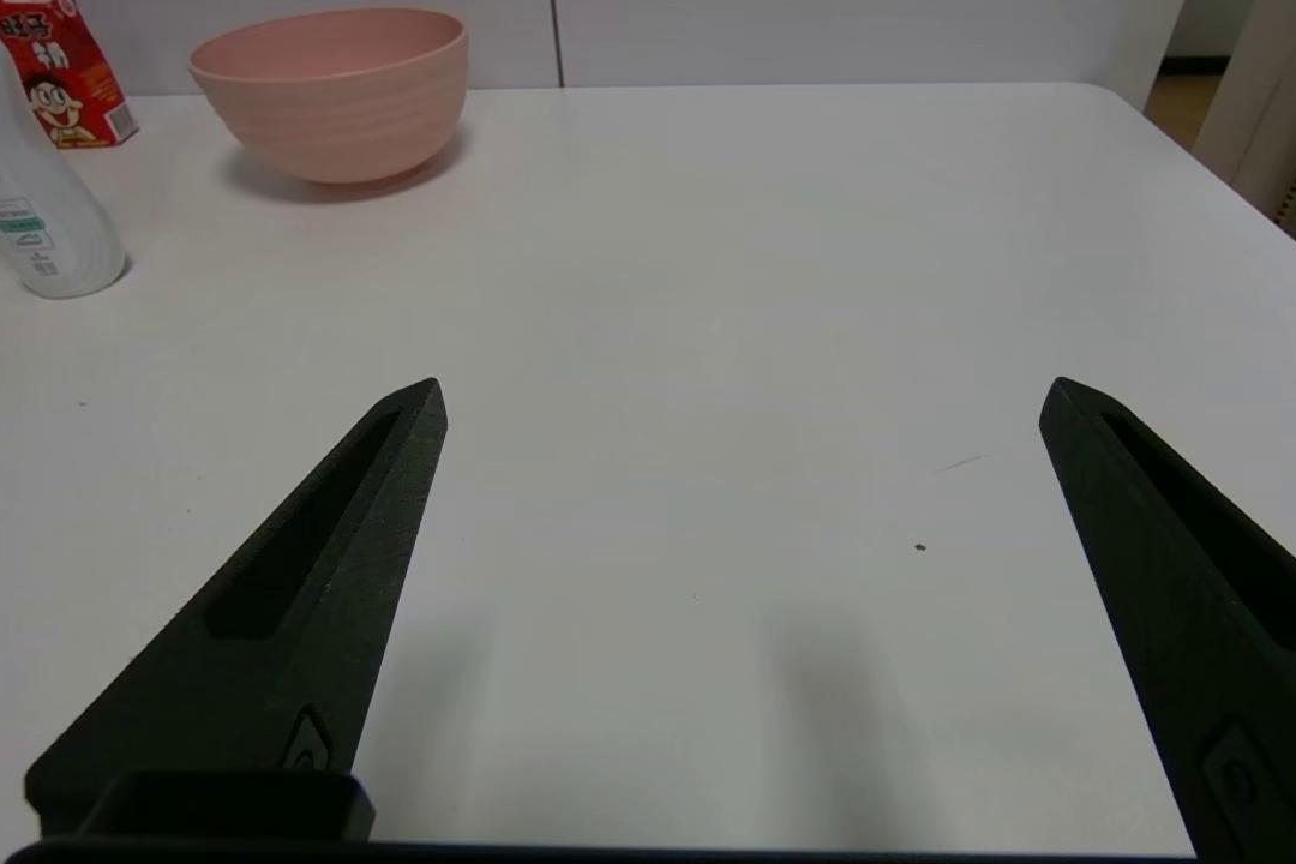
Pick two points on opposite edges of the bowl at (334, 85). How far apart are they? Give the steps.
Actual span ≈ 13.1 cm
Edges: (207, 96), (465, 96)
Span in the image = 465 - 207 = 258 px
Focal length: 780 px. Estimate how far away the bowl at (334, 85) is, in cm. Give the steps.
Distance = focal length × actual span / span in the image = 780 × 13.1 / 258 = 39.6 cm
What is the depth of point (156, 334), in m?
0.35
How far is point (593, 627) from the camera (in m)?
0.22
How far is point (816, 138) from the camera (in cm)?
49.5
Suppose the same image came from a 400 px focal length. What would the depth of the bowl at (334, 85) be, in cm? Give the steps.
Distance = focal length × actual span / span in the image = 400 × 13.1 / 258 = 20.3 cm
